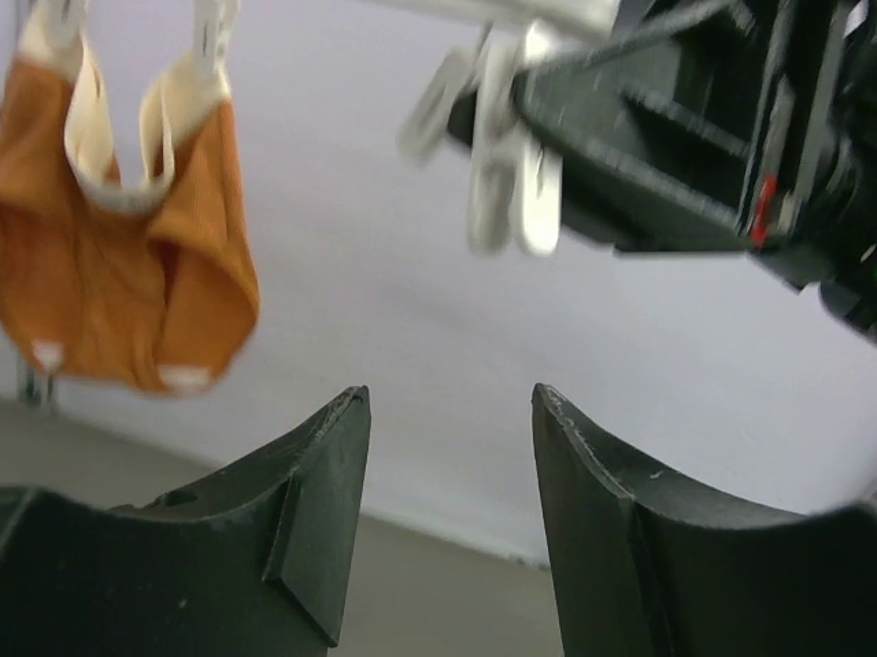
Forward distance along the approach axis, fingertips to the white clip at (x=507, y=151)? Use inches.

1.3 inches along the approach axis.

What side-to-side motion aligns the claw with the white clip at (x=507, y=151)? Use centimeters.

1.4 centimeters to the right, approximately.

